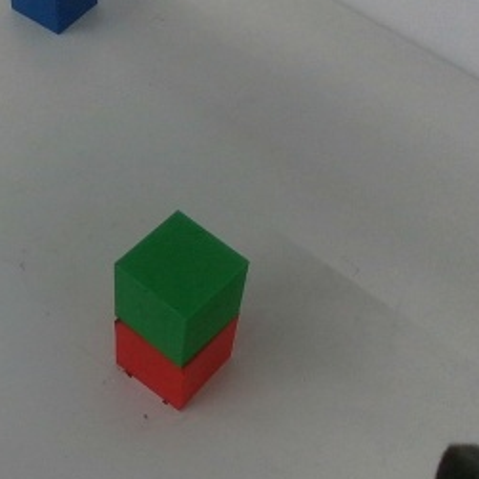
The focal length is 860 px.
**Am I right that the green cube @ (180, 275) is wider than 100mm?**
No.

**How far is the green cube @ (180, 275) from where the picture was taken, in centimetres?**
Close to 42.6cm.

